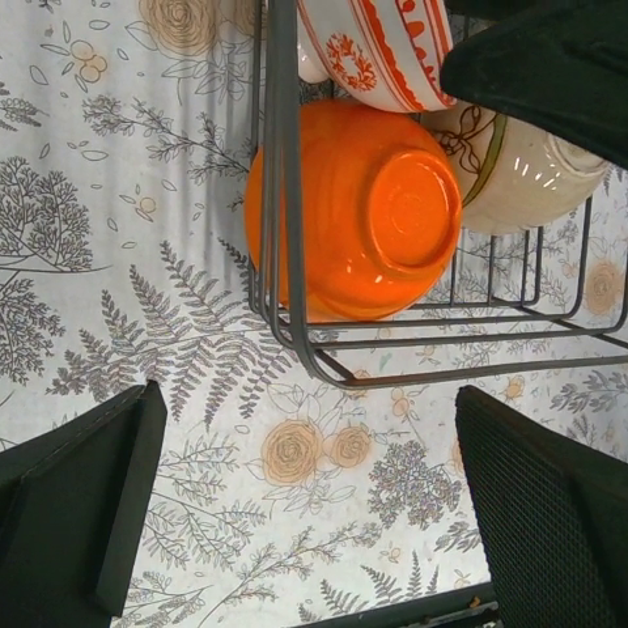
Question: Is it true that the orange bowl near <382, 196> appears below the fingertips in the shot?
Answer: no

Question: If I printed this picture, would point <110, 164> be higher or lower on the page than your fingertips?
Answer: higher

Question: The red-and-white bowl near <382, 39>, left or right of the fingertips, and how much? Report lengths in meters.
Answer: right 0.027

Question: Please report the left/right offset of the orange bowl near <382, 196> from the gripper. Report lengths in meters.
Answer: right 0.032

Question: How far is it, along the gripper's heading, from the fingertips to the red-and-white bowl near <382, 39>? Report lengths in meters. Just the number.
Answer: 0.132

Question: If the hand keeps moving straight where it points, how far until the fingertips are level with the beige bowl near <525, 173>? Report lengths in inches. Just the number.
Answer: 6.3

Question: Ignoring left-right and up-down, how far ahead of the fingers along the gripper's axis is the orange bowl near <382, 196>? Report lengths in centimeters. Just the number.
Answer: 11.6

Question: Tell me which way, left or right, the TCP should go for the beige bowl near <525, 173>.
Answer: right

